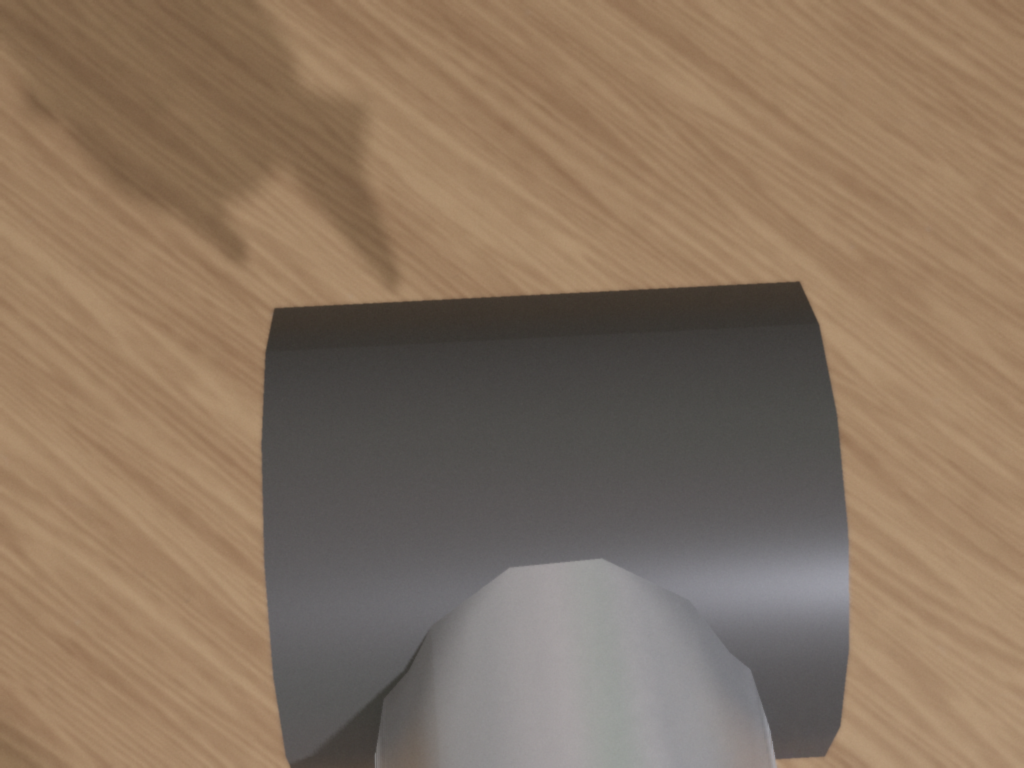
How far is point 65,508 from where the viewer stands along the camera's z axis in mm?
787

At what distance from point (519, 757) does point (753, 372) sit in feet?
0.19

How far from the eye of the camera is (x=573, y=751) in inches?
8.58

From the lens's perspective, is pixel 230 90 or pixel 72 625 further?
pixel 230 90

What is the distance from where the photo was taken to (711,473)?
235 millimetres

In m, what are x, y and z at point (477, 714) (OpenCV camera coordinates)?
(-0.004, 0.039, 0.224)

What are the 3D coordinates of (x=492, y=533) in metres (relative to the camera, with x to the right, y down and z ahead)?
(-0.002, 0.018, 0.233)

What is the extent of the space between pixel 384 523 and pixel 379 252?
58.6 centimetres

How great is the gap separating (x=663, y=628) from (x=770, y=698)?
21mm

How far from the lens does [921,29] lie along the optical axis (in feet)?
2.75

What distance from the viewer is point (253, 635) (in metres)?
0.77

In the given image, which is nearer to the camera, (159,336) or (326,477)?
(326,477)

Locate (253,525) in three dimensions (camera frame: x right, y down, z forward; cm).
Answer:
(-10.7, 5.9, 78.5)

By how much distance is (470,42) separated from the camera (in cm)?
83.7

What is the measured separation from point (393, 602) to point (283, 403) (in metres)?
0.03

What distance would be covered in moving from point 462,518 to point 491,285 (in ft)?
1.90

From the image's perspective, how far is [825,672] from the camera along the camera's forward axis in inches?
9.43

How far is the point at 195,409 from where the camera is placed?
797 millimetres

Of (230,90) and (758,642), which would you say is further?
(230,90)

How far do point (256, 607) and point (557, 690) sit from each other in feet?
1.86

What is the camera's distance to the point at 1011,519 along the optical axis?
78.6 cm

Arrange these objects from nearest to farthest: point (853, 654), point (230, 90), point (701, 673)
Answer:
point (701, 673)
point (853, 654)
point (230, 90)

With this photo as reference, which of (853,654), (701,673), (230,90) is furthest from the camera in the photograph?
(230,90)
